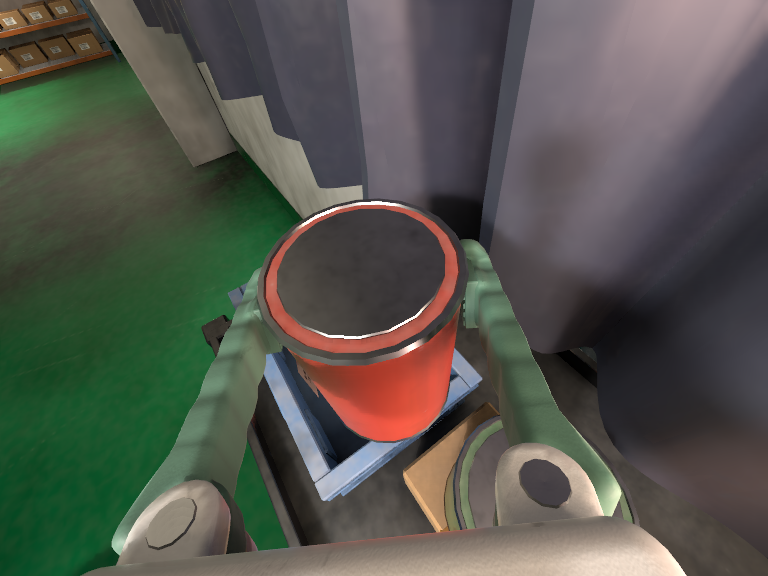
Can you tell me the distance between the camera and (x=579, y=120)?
156 mm

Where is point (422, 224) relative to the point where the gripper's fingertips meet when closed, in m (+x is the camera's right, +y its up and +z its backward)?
(0.026, 0.026, 0.028)

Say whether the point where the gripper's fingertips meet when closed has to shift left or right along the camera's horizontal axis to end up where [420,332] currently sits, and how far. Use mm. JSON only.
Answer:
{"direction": "right", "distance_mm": 21}

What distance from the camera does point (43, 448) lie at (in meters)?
1.339

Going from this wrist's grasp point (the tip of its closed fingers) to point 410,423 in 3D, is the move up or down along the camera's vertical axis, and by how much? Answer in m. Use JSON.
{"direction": "down", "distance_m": 0.084}

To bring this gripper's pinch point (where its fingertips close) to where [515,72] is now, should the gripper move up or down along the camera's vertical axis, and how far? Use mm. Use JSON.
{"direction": "up", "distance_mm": 98}

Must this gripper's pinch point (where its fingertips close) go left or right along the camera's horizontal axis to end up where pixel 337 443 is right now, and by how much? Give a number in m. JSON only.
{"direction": "left", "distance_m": 0.050}

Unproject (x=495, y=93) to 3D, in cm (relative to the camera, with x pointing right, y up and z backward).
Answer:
(8.5, 14.8, -24.3)

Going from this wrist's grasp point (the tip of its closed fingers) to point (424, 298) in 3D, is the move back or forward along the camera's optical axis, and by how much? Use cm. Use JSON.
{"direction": "back", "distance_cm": 5.3}

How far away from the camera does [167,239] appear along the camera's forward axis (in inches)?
82.20

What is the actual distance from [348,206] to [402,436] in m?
0.148

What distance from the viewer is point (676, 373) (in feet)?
0.654

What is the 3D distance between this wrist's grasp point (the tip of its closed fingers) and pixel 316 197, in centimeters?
126.8

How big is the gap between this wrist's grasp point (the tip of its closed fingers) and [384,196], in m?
0.155

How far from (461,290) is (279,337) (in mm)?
72

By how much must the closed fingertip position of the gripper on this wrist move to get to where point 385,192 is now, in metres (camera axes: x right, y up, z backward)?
(0.010, 0.087, -0.126)

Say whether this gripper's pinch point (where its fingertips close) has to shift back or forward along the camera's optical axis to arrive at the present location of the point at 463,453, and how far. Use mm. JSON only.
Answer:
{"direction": "forward", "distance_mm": 48}

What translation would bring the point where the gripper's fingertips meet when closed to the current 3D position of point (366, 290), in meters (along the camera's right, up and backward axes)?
(0.001, -0.005, 0.048)

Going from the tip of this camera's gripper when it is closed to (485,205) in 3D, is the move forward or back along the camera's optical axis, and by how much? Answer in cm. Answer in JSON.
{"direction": "forward", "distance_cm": 5.0}
